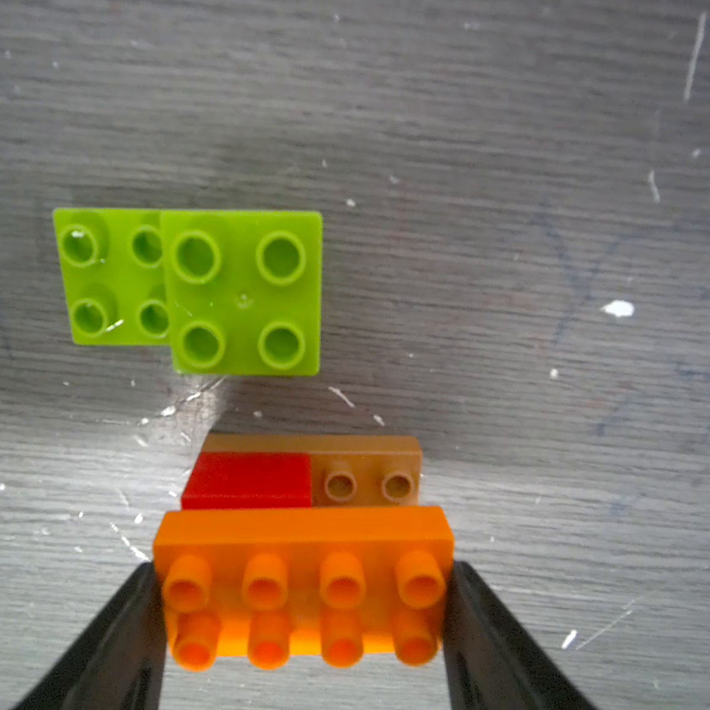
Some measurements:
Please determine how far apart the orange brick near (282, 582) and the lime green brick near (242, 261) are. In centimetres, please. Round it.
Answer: roughly 6 cm
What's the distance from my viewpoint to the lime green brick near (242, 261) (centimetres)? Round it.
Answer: roughly 8 cm
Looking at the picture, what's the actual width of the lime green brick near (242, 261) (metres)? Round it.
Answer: roughly 0.03 m
